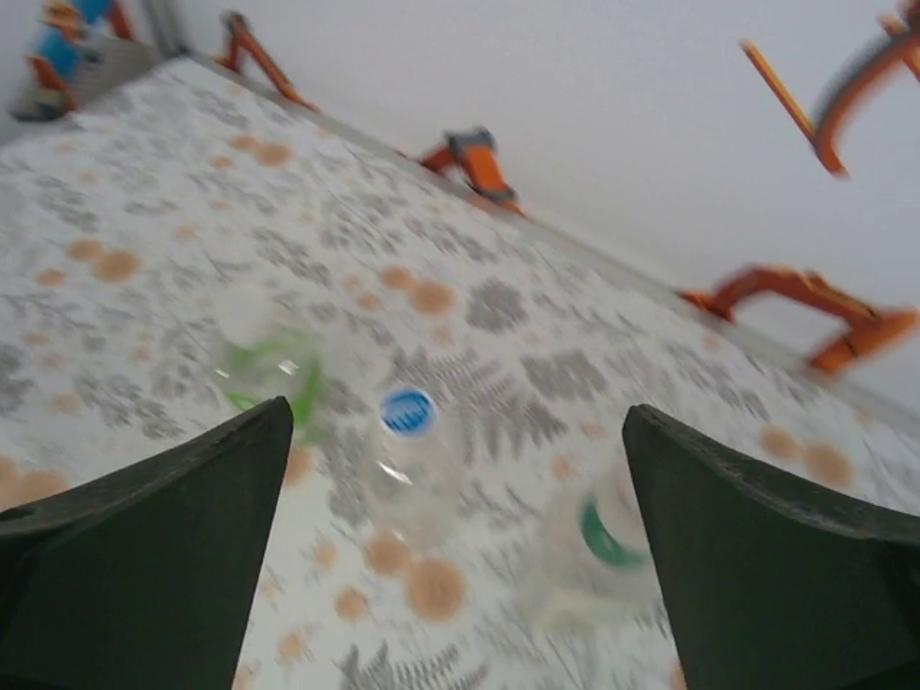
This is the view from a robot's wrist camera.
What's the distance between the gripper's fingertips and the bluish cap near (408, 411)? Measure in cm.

~13.0 cm

